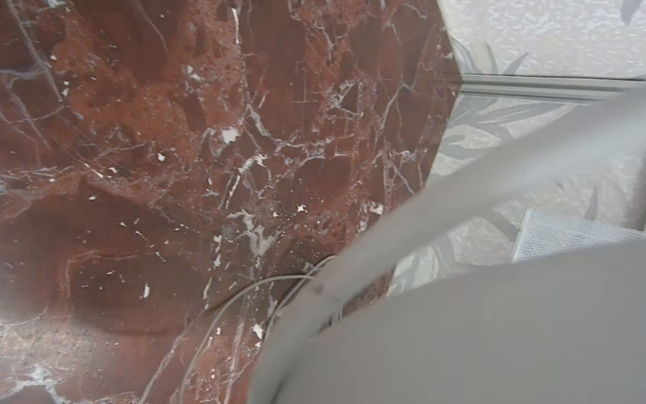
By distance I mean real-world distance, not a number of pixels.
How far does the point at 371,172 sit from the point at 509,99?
1.431ft

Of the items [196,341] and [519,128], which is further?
[519,128]

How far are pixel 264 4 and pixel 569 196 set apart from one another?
2.267 feet

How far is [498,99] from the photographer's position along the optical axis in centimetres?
89.9

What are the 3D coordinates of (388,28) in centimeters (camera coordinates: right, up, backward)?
(8.8, 22.9, -56.8)

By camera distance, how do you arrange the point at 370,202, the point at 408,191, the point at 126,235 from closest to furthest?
the point at 126,235, the point at 370,202, the point at 408,191

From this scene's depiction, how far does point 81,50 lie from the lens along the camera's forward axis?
236mm

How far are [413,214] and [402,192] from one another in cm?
70.1

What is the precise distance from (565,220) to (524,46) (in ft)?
1.032

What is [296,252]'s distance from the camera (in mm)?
503

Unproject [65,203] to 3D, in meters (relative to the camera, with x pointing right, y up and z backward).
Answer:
(-0.185, -0.001, -0.245)

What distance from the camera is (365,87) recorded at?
0.552m

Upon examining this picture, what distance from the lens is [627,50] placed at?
72.6 centimetres

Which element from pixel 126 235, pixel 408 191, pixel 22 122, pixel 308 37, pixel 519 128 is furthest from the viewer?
pixel 519 128

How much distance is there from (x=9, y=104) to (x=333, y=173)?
385 millimetres

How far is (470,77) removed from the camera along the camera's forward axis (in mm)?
907

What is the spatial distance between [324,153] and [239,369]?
0.283 meters

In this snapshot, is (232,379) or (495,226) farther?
(495,226)

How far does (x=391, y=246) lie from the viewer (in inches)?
2.80

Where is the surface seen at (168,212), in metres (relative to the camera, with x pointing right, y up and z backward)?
(-0.139, -0.009, -0.321)

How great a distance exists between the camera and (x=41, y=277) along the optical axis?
24.0 cm

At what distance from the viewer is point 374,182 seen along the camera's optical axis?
0.648 metres

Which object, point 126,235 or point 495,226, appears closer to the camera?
point 126,235
